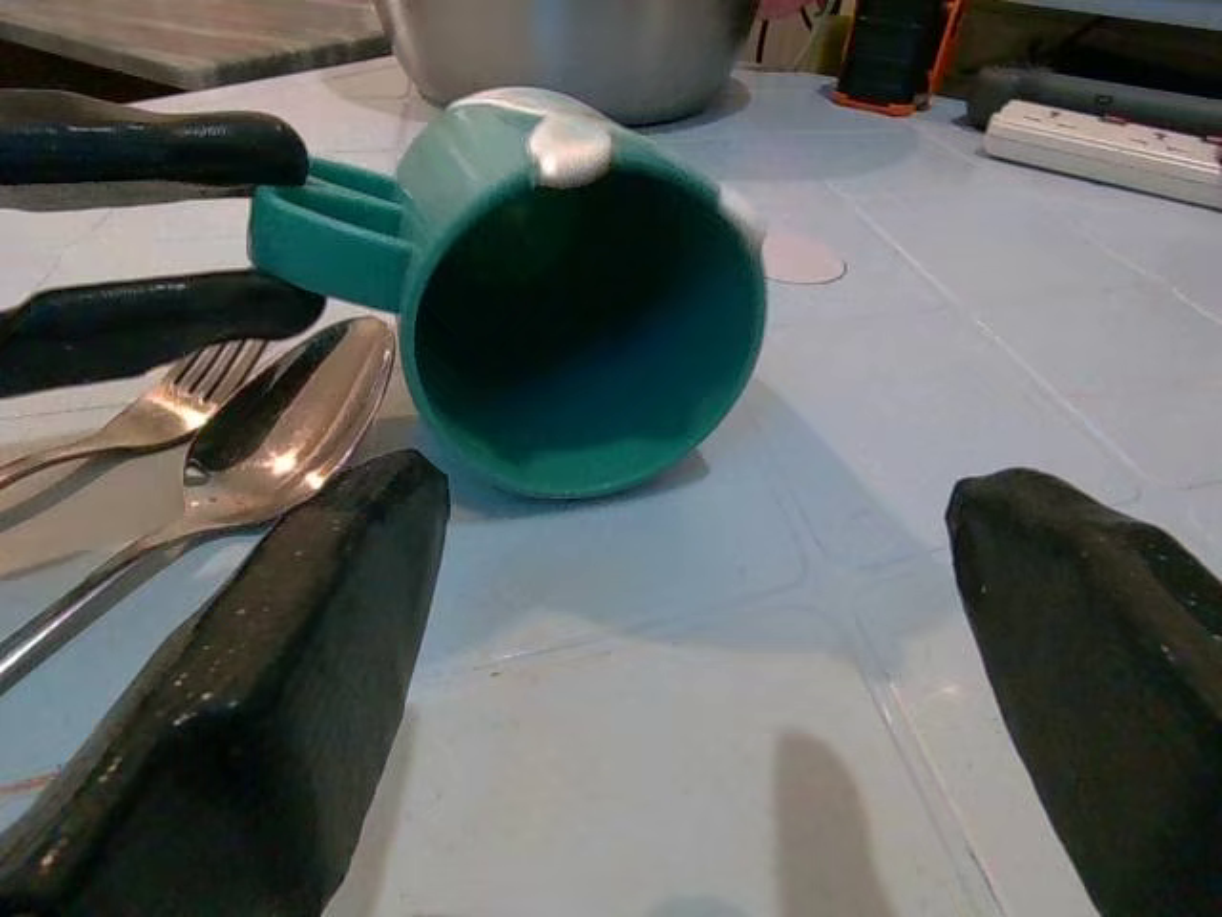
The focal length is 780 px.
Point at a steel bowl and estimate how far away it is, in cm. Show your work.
Pixel: (680, 46)
Opposite edges: (400, 62), (734, 62)
Size in pixels = 734 - 400 = 334 px
Actual size ≈ 20.3 cm
Distance = focal length × actual size / size in pixels = 780 × 20.3 / 334 = 47.4 cm
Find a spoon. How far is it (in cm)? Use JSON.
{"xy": [270, 449], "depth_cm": 17.5}
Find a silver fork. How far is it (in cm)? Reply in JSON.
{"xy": [205, 377], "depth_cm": 21.3}
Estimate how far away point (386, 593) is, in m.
0.079
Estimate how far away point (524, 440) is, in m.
0.201
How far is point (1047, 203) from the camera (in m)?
0.404
